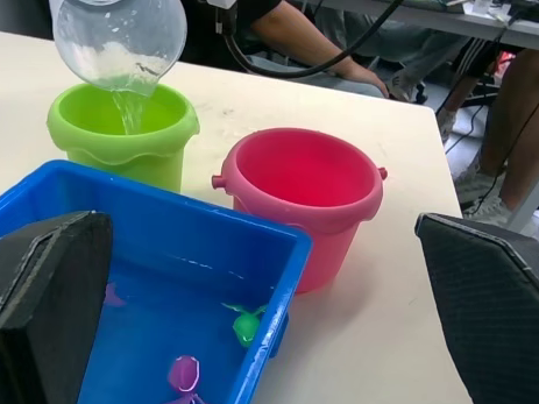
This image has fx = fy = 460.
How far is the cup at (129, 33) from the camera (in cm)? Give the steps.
Physical size ≈ 9.3 cm
Edge pixels: (54, 33), (185, 33)
Apparent size = 185 - 54 = 131 px
Distance from the camera = focal length · physical size / apparent size = 460 · 9.3 / 131 = 32.7 cm
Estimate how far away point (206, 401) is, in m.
0.26
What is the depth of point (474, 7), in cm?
97.7
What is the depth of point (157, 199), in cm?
30.1
